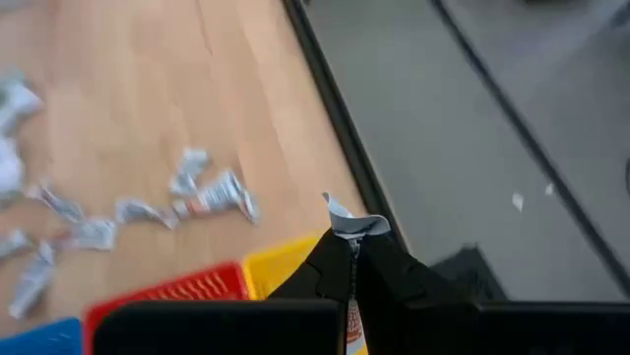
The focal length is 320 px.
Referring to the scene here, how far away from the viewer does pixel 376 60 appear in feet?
5.17

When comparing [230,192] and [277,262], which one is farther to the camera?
[230,192]

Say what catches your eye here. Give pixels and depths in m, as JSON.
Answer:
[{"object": "yellow bin", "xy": [286, 263], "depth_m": 0.274}, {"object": "small white packet", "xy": [346, 219], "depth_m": 0.101}]

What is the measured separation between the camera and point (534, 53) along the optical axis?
1.72 metres

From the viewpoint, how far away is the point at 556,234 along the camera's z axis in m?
1.26

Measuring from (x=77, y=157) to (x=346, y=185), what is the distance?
28.3cm

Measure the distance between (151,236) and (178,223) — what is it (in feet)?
0.09

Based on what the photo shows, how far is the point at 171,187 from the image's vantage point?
32.3 centimetres

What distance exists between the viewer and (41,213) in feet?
0.99

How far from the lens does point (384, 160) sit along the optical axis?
132.8cm

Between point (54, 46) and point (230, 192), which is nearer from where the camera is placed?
point (230, 192)

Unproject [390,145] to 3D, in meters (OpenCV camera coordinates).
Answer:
(0.317, -0.146, 1.364)

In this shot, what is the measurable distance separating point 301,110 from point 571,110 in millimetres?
1761

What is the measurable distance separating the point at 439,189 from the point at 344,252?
131.1 cm

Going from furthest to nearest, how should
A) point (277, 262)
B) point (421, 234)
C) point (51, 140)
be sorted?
point (421, 234) > point (51, 140) > point (277, 262)

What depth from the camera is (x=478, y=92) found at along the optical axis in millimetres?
1551

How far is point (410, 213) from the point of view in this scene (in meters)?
1.24

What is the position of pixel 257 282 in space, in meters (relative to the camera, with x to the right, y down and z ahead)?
(-0.049, 0.086, 0.266)
